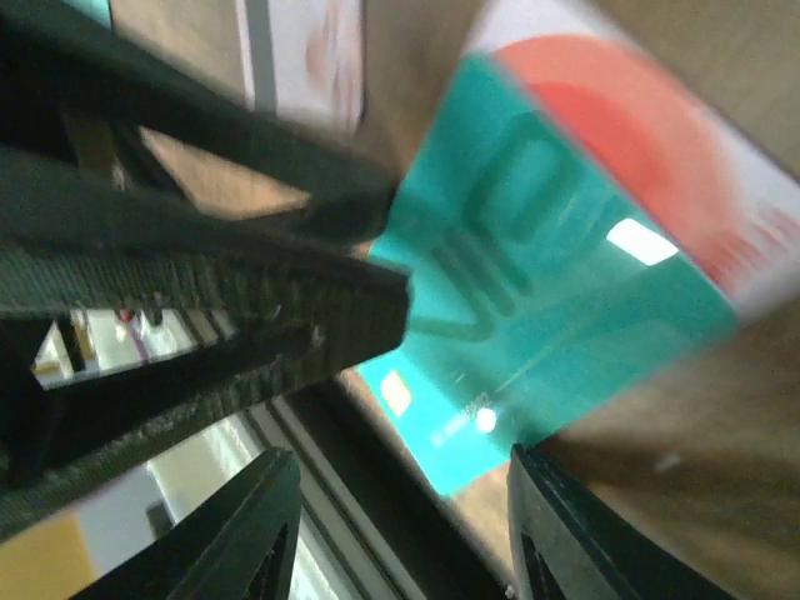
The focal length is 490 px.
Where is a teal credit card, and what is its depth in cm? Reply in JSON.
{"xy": [554, 296], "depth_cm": 7.8}
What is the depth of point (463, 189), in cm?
8.6
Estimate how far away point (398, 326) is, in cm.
7.9
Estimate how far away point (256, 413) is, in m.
0.217
